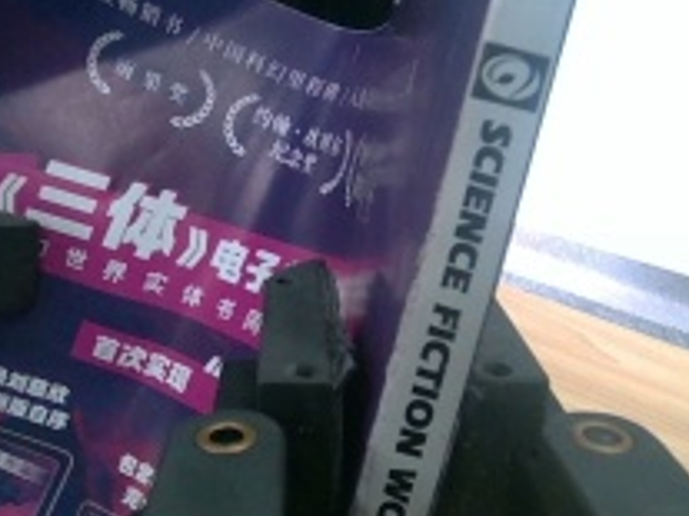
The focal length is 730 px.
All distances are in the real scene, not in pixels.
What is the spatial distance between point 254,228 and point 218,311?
0.075 feet

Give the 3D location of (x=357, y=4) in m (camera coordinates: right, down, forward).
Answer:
(0.026, -0.533, 1.543)

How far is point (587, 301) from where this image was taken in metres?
1.795

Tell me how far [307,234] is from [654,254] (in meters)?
1.801

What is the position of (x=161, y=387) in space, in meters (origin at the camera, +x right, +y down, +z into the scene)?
(-0.046, 0.033, 0.180)

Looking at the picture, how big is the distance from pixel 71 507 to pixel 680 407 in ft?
1.225

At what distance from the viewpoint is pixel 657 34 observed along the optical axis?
1693mm

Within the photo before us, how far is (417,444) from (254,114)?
0.404 ft

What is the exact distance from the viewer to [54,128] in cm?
16.8

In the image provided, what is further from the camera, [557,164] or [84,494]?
[557,164]

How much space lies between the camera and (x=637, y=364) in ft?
1.561

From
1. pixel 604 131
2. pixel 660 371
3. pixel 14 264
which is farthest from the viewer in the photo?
pixel 604 131

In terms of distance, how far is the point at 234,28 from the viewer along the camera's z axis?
0.173 metres

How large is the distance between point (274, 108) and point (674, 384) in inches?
14.85

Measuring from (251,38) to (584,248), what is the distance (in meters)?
1.859

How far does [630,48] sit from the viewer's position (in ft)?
5.704

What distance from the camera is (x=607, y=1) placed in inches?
68.82

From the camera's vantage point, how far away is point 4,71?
0.164 m

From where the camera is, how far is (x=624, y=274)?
1.852 meters

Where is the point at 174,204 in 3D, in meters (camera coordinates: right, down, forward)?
(-0.042, -0.013, 0.176)

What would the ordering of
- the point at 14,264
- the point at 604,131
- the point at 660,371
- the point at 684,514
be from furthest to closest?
1. the point at 604,131
2. the point at 660,371
3. the point at 14,264
4. the point at 684,514

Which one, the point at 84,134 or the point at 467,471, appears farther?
the point at 84,134

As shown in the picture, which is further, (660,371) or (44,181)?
(660,371)
